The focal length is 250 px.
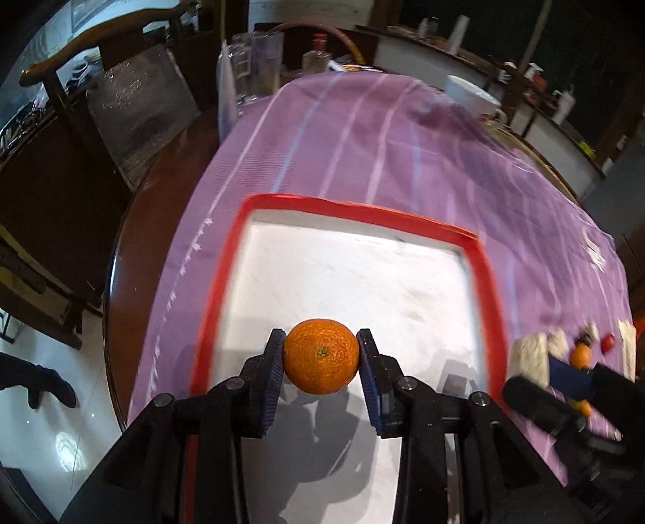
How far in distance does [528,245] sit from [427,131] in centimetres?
22.0

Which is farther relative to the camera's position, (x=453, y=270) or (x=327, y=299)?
(x=453, y=270)

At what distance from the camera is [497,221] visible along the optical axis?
248 mm

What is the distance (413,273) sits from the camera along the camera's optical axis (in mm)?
195

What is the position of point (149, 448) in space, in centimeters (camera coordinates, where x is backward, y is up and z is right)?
(-4.4, -5.1, -5.0)

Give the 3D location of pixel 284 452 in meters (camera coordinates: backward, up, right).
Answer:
(-0.123, -0.112, -0.023)

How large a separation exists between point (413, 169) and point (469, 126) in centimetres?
21.9

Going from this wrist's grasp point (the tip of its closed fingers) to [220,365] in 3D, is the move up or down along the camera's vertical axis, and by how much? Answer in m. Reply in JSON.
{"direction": "down", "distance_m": 0.026}

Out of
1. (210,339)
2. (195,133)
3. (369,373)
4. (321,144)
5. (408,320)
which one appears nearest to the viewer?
(369,373)

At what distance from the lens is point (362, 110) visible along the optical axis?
0.822ft

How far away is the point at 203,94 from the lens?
512 mm

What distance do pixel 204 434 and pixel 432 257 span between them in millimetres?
210

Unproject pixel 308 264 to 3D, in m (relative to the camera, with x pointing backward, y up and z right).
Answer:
(-0.187, 0.005, -0.010)

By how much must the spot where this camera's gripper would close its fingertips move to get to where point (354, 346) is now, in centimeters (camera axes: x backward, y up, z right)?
(2.3, 0.1, 1.5)

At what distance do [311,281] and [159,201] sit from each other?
215 millimetres

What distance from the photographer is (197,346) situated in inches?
4.79

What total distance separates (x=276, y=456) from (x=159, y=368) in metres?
0.105

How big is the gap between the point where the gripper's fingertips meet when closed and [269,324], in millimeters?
47

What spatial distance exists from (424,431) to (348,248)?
156mm

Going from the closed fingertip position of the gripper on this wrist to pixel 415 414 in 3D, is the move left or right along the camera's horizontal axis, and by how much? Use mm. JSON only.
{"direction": "right", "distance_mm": 29}

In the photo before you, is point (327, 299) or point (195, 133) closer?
point (327, 299)

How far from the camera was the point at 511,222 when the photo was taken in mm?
257

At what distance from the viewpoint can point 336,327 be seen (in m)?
0.111

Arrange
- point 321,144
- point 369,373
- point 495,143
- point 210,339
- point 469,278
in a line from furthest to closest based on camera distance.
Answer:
point 495,143 > point 321,144 > point 469,278 > point 210,339 > point 369,373

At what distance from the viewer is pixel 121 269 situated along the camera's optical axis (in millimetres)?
196

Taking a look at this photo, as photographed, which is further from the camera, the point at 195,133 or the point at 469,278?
the point at 195,133

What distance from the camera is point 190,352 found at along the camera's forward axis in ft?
0.491
